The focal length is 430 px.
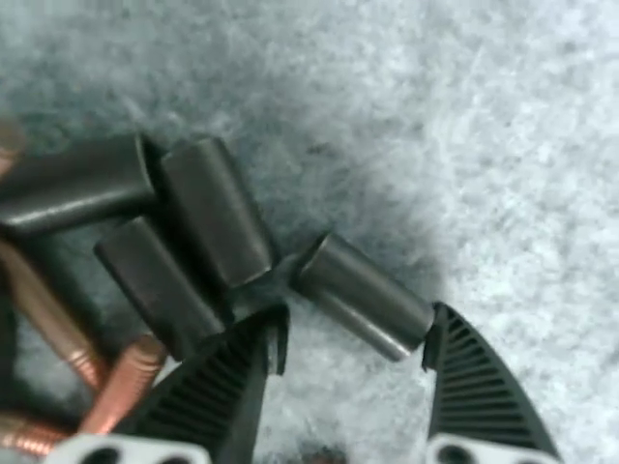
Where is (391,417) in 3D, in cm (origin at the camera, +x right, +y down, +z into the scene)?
(1.9, 5.1, 12.0)

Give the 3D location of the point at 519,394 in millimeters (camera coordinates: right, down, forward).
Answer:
(39, 32, 87)

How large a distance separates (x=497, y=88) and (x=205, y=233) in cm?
8.2

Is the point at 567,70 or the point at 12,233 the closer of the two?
the point at 12,233

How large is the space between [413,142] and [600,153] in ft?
0.172

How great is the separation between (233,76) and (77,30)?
0.119ft

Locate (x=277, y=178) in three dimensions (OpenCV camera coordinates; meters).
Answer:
(-0.011, -0.013, 0.109)

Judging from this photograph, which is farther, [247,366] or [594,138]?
[594,138]

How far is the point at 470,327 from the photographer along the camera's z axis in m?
0.105

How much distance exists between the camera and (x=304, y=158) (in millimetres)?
109

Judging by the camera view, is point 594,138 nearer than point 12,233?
No

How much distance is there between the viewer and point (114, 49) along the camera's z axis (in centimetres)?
10.1

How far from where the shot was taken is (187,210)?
0.317 ft

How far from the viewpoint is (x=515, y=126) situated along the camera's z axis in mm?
115

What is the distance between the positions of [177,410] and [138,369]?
1.9 cm

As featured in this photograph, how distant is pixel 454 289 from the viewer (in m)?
0.118

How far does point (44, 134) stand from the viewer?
0.102 m

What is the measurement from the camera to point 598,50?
115 millimetres

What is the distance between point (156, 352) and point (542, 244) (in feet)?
0.336

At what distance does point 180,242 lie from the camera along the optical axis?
10.3 cm

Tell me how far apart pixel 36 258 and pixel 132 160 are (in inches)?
1.49
